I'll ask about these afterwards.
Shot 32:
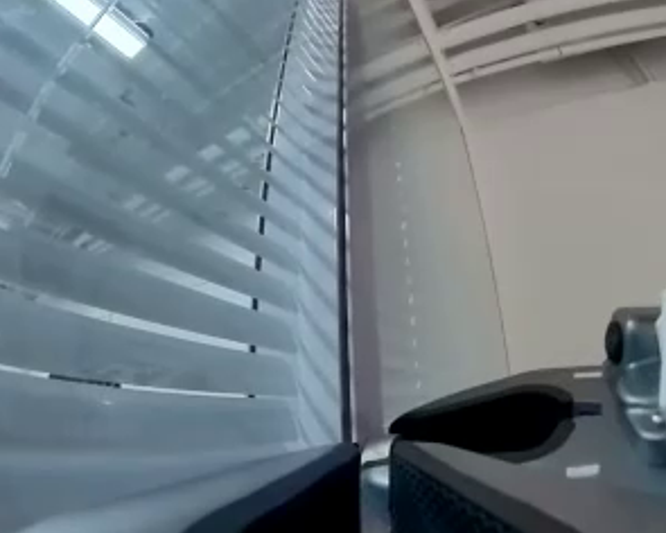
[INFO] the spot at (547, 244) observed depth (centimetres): 128.9
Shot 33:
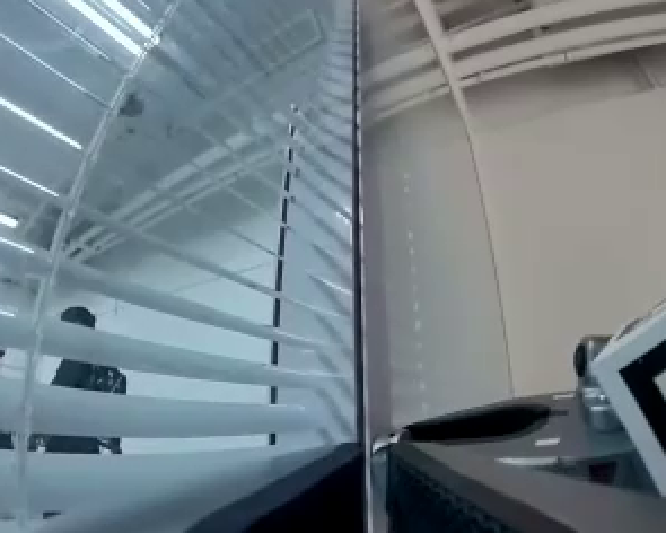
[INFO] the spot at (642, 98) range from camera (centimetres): 127.8
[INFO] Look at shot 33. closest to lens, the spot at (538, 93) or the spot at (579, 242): spot at (579, 242)
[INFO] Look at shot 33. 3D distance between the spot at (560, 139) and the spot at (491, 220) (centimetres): 60.1
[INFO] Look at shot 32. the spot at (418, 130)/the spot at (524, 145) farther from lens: spot at (524, 145)
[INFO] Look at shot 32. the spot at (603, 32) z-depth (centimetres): 112.0
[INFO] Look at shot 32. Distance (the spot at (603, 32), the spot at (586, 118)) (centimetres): 43.8
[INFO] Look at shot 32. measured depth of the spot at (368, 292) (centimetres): 20.1
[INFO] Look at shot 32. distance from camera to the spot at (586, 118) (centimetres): 138.4
